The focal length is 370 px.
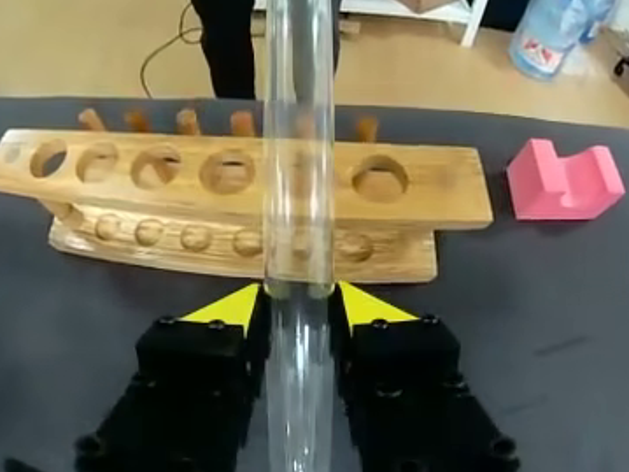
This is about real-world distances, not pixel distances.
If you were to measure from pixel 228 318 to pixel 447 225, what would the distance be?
0.289 ft

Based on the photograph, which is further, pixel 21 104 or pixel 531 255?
pixel 21 104

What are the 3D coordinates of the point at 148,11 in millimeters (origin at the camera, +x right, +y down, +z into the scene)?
(-850, -1078, 1463)

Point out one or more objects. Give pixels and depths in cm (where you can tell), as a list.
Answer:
- wooden rack [438, 204]: 13.5 cm
- clear test tube [296, 95]

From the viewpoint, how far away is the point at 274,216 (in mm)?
109

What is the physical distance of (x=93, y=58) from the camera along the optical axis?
1332 millimetres

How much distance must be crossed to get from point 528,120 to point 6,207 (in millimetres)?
432

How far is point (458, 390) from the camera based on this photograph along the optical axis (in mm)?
72

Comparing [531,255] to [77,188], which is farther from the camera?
[531,255]

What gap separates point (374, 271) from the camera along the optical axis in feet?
0.661

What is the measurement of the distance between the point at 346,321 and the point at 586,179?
0.731 ft

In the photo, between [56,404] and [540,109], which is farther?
[540,109]

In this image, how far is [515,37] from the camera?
1287 mm

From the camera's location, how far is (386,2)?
3.993ft

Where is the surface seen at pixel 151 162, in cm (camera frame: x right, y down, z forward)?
(-7.0, -2.9, 14.5)

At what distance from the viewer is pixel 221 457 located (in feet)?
0.183

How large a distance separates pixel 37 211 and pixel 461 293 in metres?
0.293

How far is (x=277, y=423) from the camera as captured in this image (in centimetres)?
10.1
